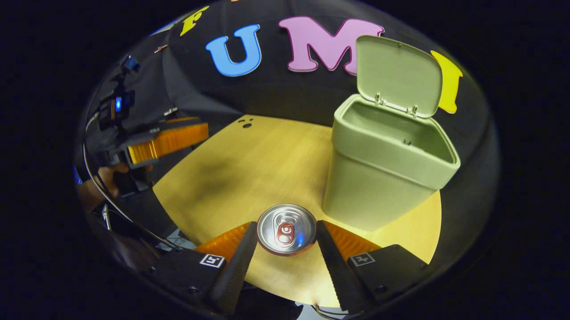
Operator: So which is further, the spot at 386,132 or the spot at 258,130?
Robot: the spot at 258,130
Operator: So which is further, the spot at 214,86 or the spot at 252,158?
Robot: the spot at 214,86
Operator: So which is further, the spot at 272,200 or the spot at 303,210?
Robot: the spot at 272,200
